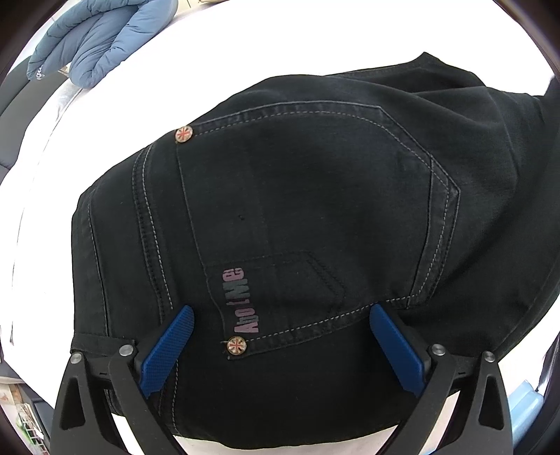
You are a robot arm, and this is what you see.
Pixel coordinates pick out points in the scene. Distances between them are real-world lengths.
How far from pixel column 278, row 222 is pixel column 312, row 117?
3.1 inches
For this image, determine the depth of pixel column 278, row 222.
4.9 inches
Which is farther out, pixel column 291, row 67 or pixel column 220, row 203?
Pixel column 291, row 67
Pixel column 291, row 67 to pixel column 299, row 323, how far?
9.5 inches
